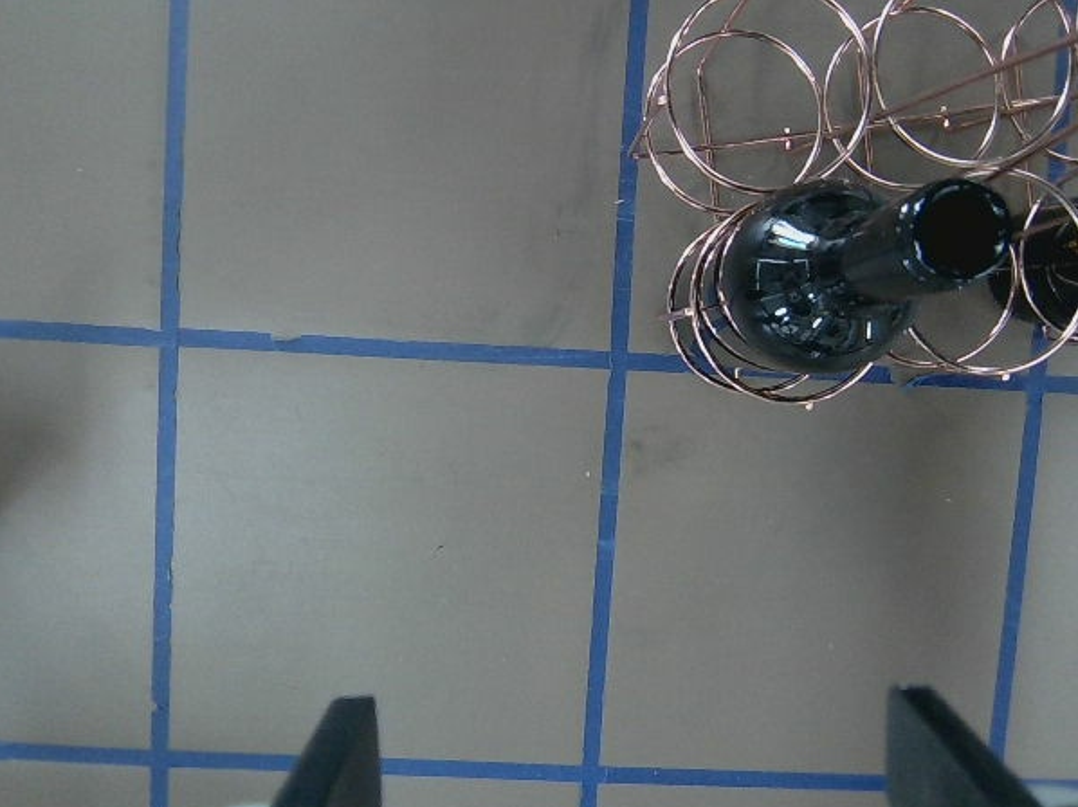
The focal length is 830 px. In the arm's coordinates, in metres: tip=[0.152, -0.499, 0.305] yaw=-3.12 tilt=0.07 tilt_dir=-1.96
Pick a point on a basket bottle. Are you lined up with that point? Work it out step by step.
Basket bottle: at (849, 285)
Where the gripper would land: (573, 489)
Gap right in the picture ≈ 0.082 m
Gap up in the picture ≈ 0.091 m
Picture right, in the arm's axes = (cos(yaw), sin(yaw)) = (cos(-3.12), sin(-3.12)) = (-1.000, -0.022)
Picture up, in the arm's axes = (-sin(yaw), cos(yaw)) = (0.022, -1.000)
Move = gap right × picture right + gap up × picture up = 0.082 × (-1.000, -0.022) + 0.091 × (0.022, -1.000) = (-0.080, -0.093) m
Target = tip + move = (0.152, -0.499) + (-0.080, -0.093) = (0.072, -0.592) m
Length of the move = √((-0.080)² + (-0.093)²) = 0.123 m
Lined up (within 0.02 m)? 0.123 ≥ 0.02, so no
